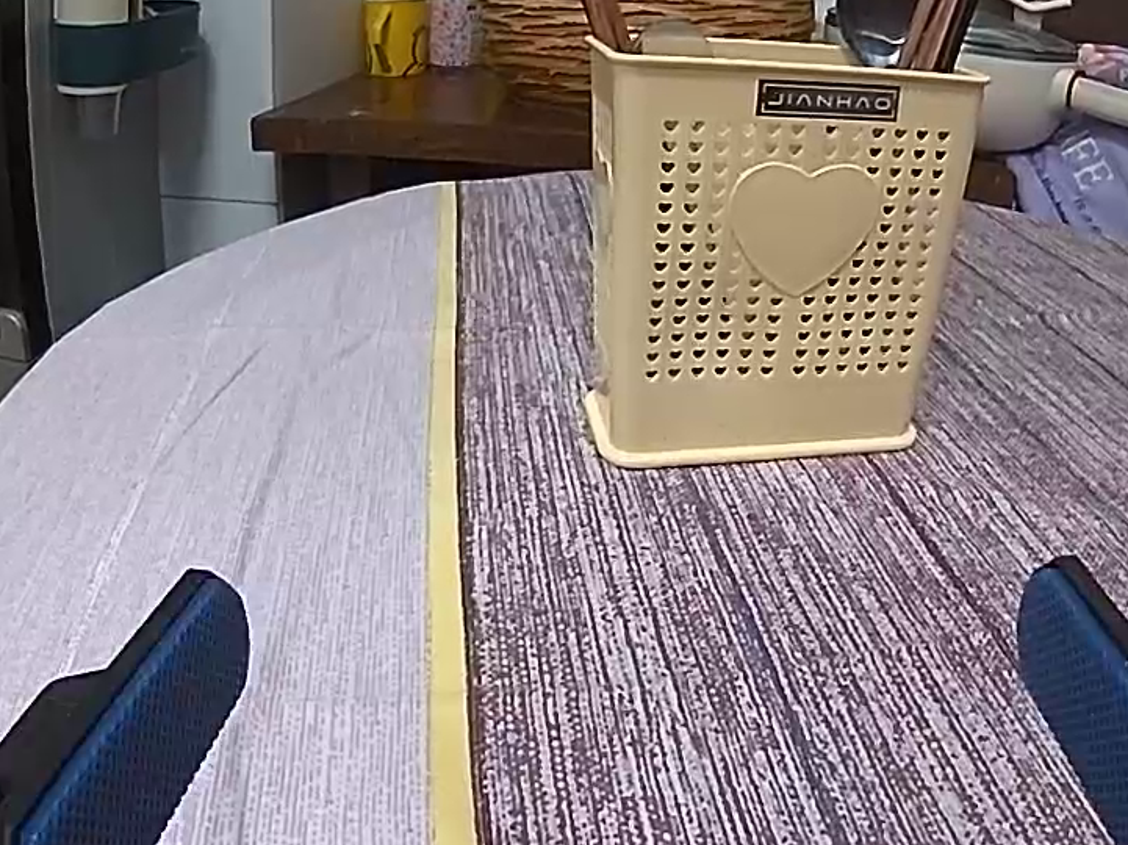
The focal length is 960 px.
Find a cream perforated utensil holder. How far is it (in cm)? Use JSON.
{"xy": [779, 193], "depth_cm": 33.0}
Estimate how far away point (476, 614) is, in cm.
27.8
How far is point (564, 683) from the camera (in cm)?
25.2
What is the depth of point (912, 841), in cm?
20.0
